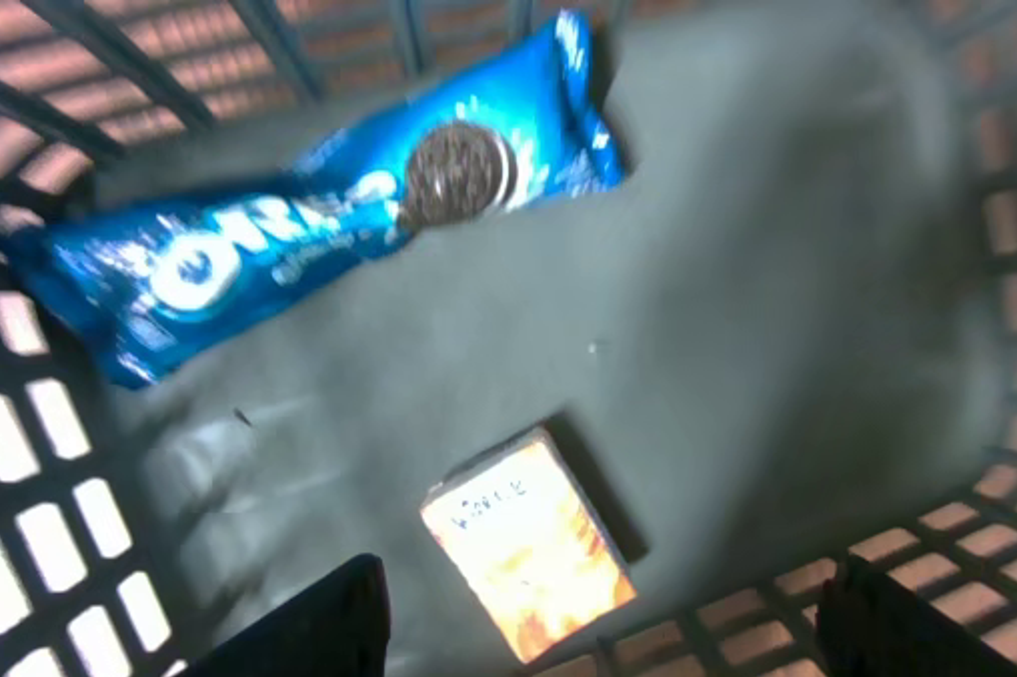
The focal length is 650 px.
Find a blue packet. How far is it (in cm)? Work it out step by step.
Position in the image: (163, 273)
Opposite edges: (58, 317), (589, 106)
Size in the image = sqrt((589 - 58)^2 + (317 - 106)^2) = 571 px
True size ≈ 18.8 cm
Distance from the camera = focal length * true size / size in the image = 650 * 18.8 / 571 = 21.4 cm
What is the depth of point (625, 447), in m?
0.273
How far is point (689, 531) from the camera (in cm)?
28.0
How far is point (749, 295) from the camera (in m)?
0.275
